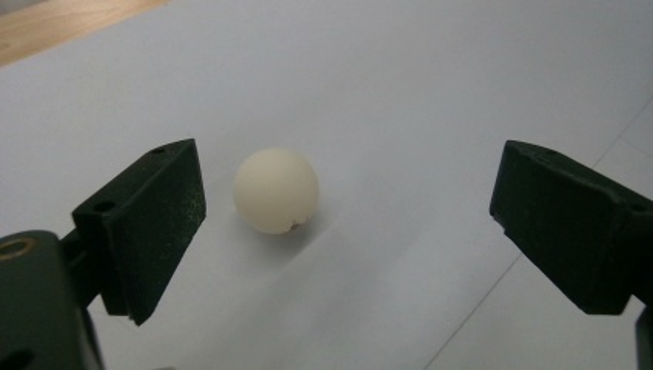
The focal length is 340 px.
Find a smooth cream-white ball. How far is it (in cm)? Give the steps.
Pixel: (274, 182)
Edges: (276, 148), (276, 233)
Span in pixels = 233 - 148 = 85 px
Real span ≈ 3.7 cm
Depth = focal length · real span / span in pixels = 340 · 3.7 / 85 = 14.8 cm
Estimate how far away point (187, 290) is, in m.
0.148
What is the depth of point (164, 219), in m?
0.077
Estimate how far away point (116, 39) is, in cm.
23.8
